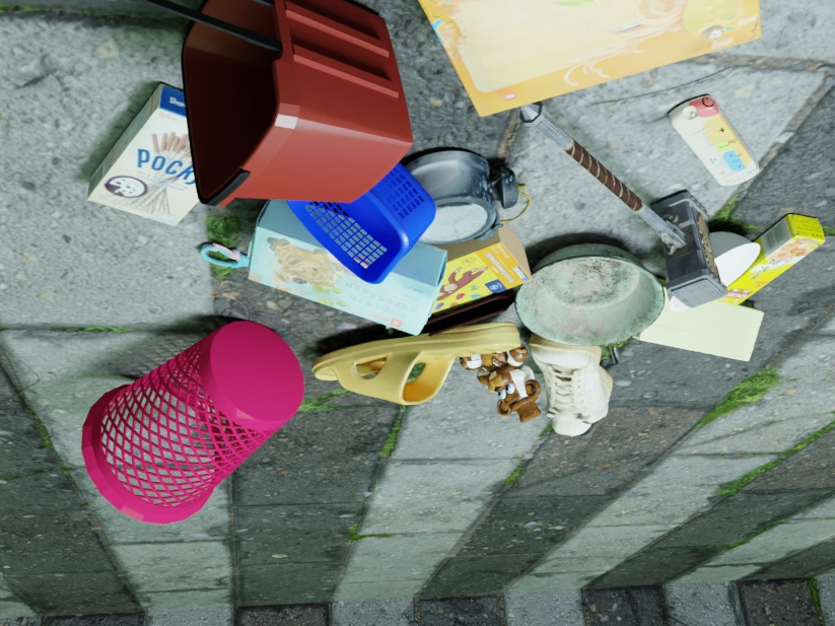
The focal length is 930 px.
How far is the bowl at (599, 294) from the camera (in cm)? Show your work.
Opposite edges: (516, 296), (665, 296)
True size parallel to the image plane ≈ 16.0 cm
Size in pixels = 665 - 516 = 149 px
Distance from the camera = focal length · true size / size in pixels = 930 · 16.0 / 149 = 99.9 cm
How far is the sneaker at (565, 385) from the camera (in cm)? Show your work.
Opposite edges: (543, 338), (571, 436)
True size parallel to the image plane ≈ 12.8 cm
Size in pixels = √((571 - 543)² + (436 - 338)²) = 102 px
Distance from the camera = focal length · true size / size in pixels = 930 · 12.8 / 102 = 116.7 cm
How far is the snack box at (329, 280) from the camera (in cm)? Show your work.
Opposite edges: (251, 239), (437, 296)
True size parallel to the image plane ≈ 17.9 cm
Size in pixels = √((437 - 251)² + (296 - 239)²) = 195 px
Distance from the camera = focal length · true size / size in pixels = 930 · 17.9 / 195 = 85.4 cm
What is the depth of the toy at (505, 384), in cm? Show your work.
Opposite edges: (494, 353), (522, 422)
True size parallel to the image plane ≈ 9.2 cm
Size in pixels = √((522 - 494)² + (422 - 353)²) = 74 px
Distance from the camera = focal length · true size / size in pixels = 930 · 9.2 / 74 = 115.6 cm
